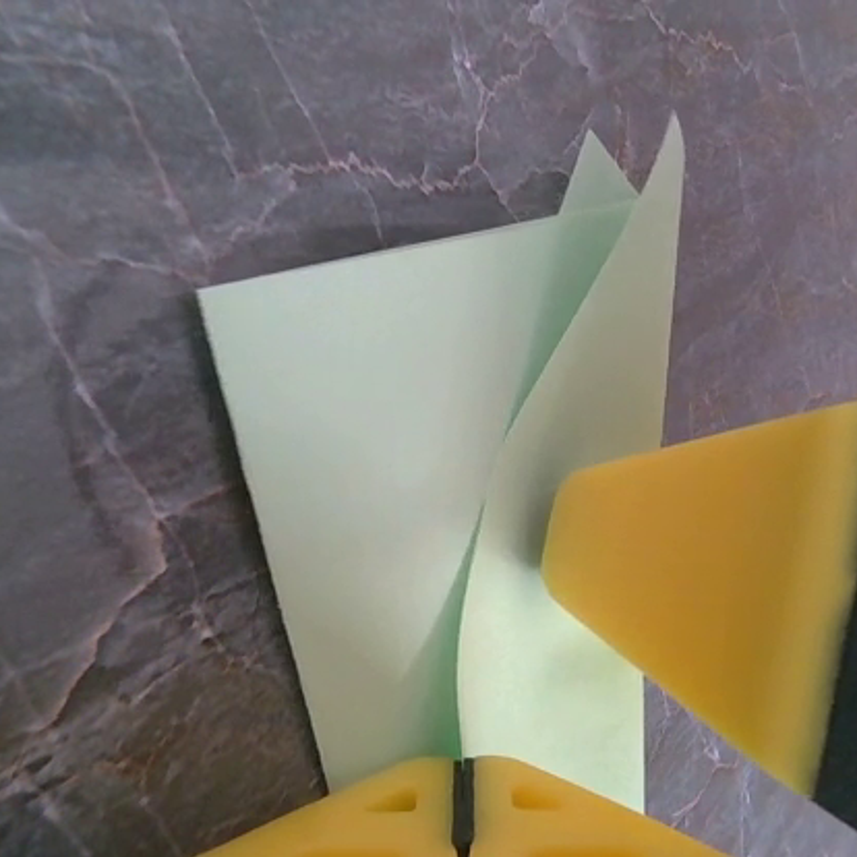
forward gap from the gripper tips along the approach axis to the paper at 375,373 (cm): 1.3
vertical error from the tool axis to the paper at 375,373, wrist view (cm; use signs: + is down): -4.7
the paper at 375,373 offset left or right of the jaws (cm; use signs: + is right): -0.9
